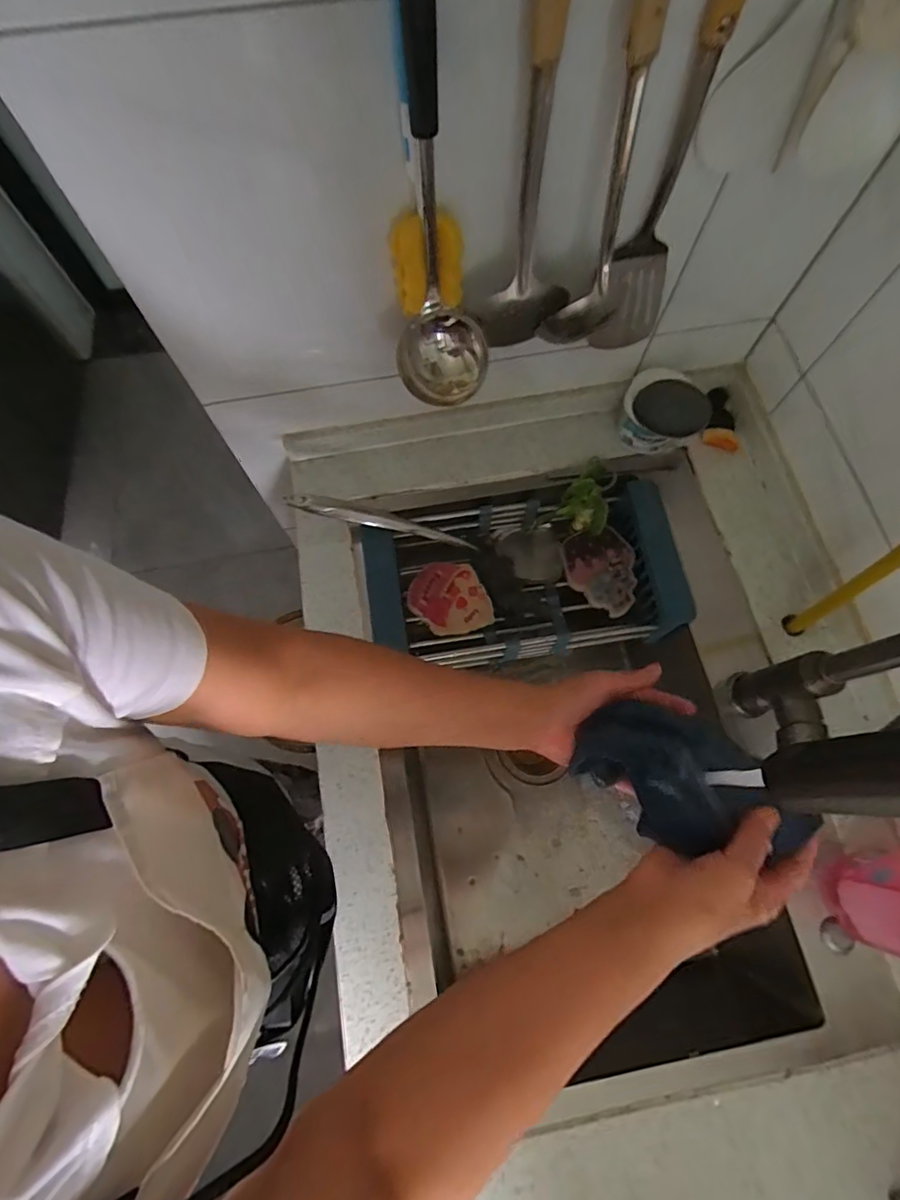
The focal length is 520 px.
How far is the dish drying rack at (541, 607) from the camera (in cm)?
69.5
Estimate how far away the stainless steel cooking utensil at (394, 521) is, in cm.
65.8
